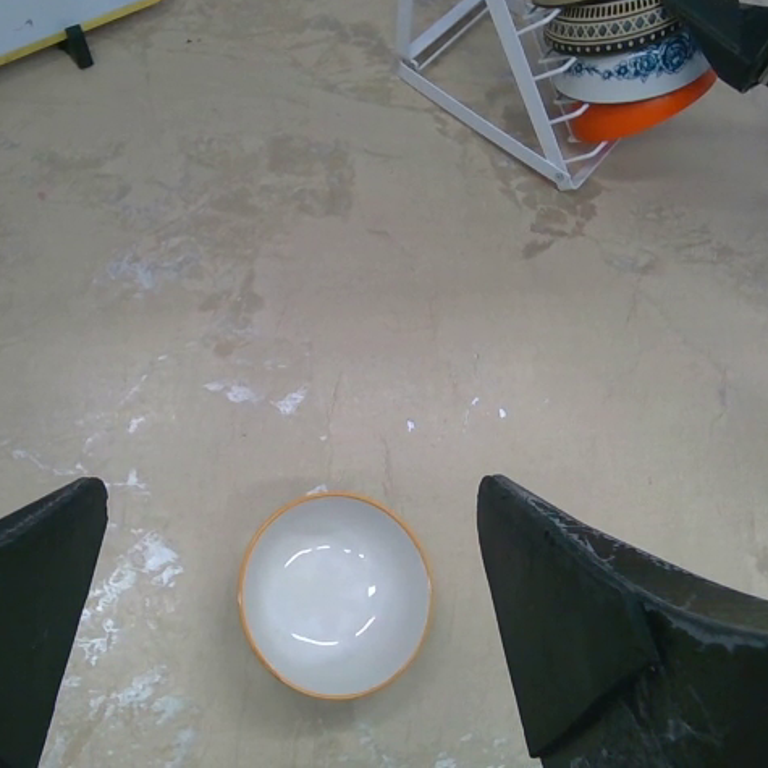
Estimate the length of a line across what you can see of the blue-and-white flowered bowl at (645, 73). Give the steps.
Physical span ≈ 3.5 cm
Edges: (626, 53), (638, 100)
Span in the image = √((638 − 626)² + (100 − 53)²) = 49 px
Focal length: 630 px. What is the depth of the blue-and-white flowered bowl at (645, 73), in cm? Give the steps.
Depth = focal length × physical span ÷ span in the image = 630 × 3.5 ÷ 49 = 45.0 cm
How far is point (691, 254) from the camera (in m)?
0.542
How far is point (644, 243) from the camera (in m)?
0.540
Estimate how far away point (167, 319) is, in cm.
45.8
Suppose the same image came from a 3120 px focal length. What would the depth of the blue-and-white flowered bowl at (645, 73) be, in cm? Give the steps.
Depth = focal length × physical span ÷ span in the image = 3120 × 3.5 ÷ 49 = 222.9 cm
